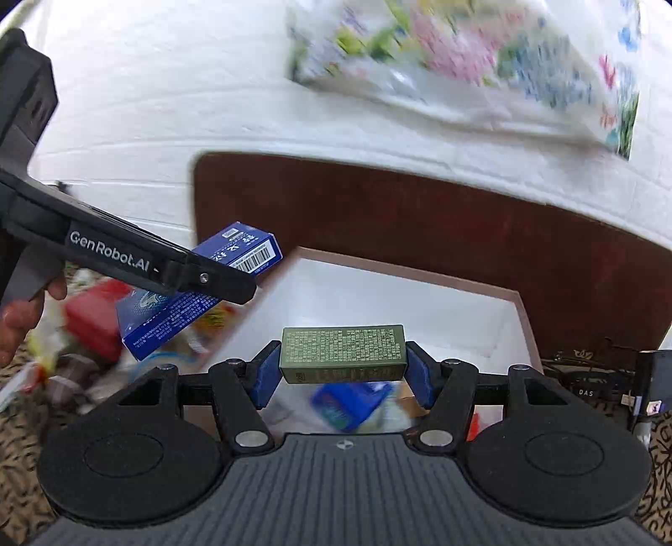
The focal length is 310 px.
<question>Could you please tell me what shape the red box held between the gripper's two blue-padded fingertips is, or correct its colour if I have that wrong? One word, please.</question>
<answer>Green</answer>
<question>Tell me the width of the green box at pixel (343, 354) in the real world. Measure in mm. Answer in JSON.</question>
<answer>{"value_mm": 21}</answer>
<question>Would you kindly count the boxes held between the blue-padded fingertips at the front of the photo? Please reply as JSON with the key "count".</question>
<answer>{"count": 1}</answer>
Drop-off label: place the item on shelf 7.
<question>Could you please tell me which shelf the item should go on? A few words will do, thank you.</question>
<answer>On shelf 7.</answer>
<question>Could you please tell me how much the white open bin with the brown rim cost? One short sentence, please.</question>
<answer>I can't tell its price from the photo.</answer>
